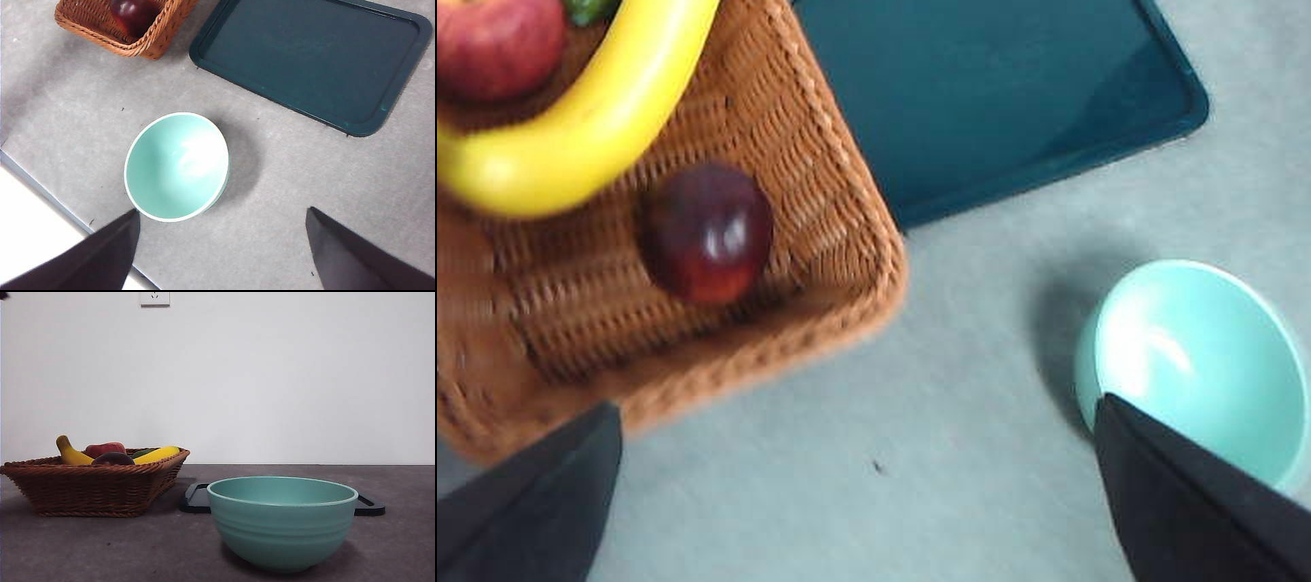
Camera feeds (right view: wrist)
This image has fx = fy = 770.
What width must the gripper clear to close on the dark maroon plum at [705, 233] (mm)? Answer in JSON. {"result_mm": 59}
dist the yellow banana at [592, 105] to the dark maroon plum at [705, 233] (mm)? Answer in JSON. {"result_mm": 81}
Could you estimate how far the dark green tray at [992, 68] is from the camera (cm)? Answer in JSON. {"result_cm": 47.7}
